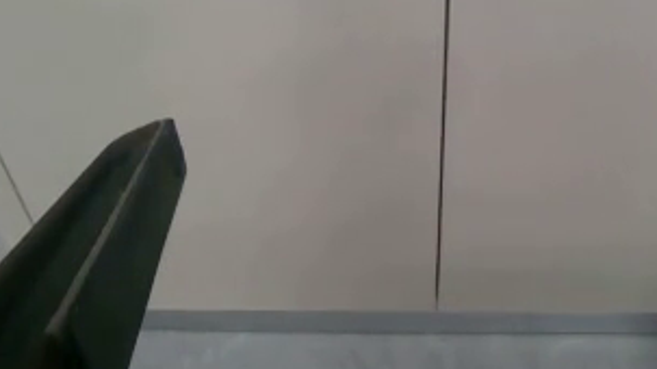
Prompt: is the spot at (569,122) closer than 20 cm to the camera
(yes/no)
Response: No

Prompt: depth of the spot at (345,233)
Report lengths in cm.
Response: 66.6 cm

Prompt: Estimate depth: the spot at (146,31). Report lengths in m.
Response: 0.527 m

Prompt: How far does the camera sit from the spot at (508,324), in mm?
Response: 823 mm

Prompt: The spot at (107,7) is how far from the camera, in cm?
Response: 51.5 cm

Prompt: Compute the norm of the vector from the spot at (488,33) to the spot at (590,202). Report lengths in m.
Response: 0.207 m

